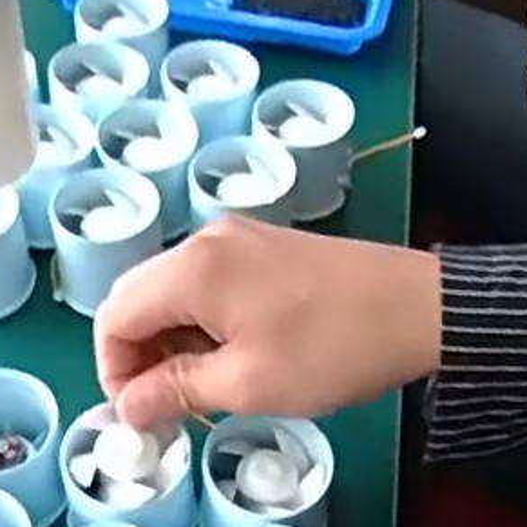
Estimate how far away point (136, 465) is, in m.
0.402
